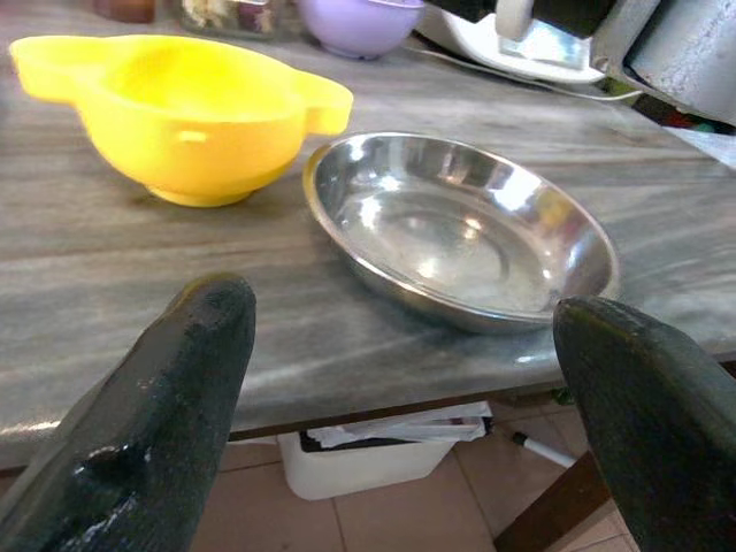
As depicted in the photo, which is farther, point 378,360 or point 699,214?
point 699,214

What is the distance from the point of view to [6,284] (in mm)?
177

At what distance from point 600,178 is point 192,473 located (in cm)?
42.6

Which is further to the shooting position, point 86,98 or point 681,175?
point 681,175

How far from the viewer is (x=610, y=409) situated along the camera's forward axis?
8.0cm

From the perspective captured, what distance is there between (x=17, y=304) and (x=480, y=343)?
7.34 inches

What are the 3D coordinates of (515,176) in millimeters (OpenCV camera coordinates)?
(88, -63, 294)

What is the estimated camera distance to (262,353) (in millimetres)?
182

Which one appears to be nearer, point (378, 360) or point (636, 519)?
point (636, 519)

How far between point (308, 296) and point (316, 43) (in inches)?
15.79

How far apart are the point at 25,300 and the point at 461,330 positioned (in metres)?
0.176

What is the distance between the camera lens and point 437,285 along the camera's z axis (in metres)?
0.239

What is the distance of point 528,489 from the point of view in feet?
2.892

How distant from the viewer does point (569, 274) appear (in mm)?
254

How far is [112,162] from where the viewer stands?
21.1 cm

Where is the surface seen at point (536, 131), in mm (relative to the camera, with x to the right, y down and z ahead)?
(162, -145, 468)

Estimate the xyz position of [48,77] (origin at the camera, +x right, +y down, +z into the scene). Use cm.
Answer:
(-13.6, -8.3, 19.4)

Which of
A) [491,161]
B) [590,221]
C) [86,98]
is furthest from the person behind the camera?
[491,161]

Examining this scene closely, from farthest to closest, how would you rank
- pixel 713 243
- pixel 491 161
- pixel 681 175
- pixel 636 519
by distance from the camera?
pixel 681 175, pixel 713 243, pixel 491 161, pixel 636 519

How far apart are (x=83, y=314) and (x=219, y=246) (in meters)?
0.065

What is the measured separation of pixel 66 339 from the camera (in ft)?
0.544

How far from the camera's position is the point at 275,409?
174 millimetres

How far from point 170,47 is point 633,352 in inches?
10.45
